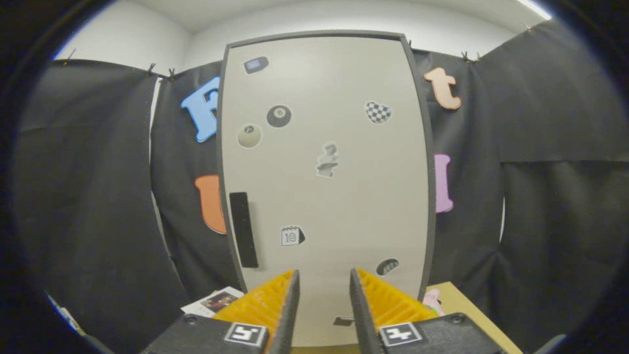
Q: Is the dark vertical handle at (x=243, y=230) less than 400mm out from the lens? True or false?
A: true
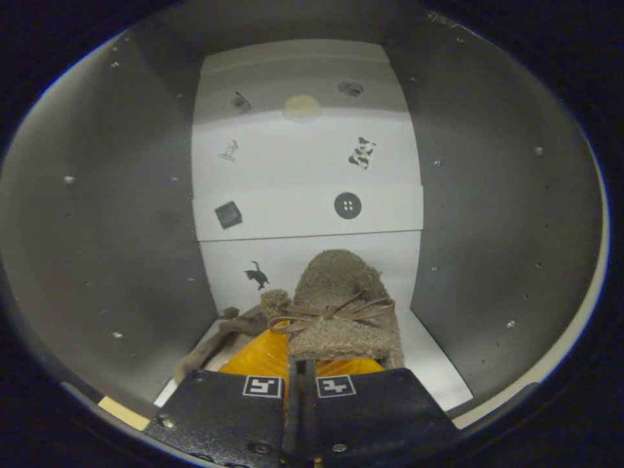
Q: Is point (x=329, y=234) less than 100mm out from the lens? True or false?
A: false
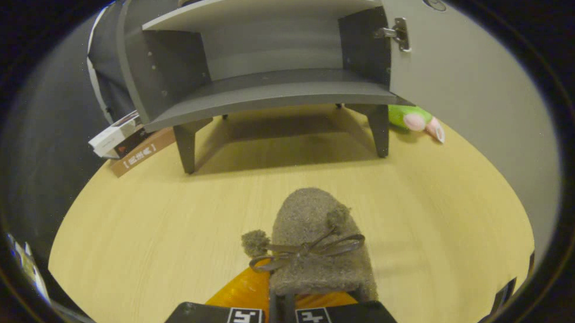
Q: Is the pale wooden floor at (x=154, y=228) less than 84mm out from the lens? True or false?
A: false
